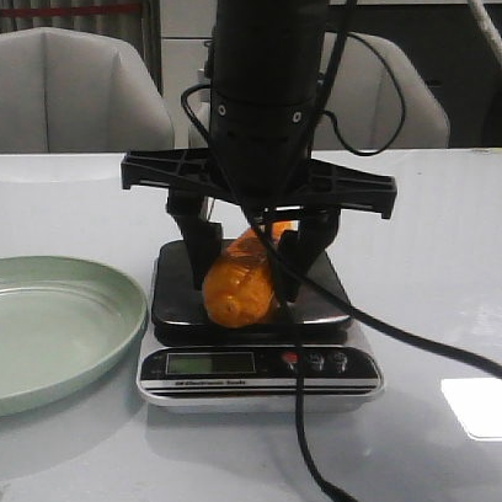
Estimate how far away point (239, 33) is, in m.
0.292
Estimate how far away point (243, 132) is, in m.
0.318
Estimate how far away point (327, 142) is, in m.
1.208
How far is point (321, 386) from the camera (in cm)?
35.3
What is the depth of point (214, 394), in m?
0.349
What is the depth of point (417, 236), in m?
0.636
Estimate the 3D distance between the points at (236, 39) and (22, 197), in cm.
53.5
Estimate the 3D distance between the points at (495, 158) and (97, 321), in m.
0.716
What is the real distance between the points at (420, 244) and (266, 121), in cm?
36.1
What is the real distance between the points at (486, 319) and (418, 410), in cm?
14.4
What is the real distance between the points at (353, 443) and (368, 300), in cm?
18.1
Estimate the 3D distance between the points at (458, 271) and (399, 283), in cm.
6.8
